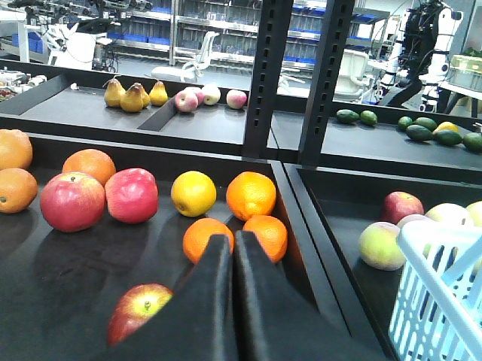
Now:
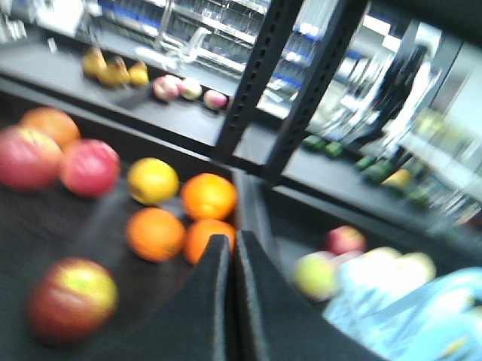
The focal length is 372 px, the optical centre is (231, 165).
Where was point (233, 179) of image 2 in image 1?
[271, 171]
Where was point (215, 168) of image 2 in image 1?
[252, 165]
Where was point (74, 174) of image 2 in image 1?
[119, 204]
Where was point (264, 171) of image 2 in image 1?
[301, 156]
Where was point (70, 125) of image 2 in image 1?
[105, 159]
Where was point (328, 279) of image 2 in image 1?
[395, 246]
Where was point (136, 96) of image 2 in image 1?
[161, 115]
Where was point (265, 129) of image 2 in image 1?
[291, 114]
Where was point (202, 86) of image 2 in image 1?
[221, 89]
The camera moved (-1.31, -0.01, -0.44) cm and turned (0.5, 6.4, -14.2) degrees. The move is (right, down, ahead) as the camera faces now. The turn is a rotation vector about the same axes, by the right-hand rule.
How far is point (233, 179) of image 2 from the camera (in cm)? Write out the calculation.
Match in image 1: (271, 171)
Lens distortion: small
With the camera's turn undone = (271, 171) rotated by (-0.5, -6.4, 14.2) degrees = (227, 179)
Parallax in x = 227 − 233 = -6 px, too small to triangulate
Depth ≈ 81.5 cm
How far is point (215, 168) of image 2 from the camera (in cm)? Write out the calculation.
Match in image 1: (252, 165)
Lens distortion: small
With the camera's turn undone = (252, 165) rotated by (-0.5, -6.4, 14.2) degrees = (210, 168)
Parallax in x = 210 − 215 = -5 px, too small to triangulate
Depth ≈ 82.2 cm
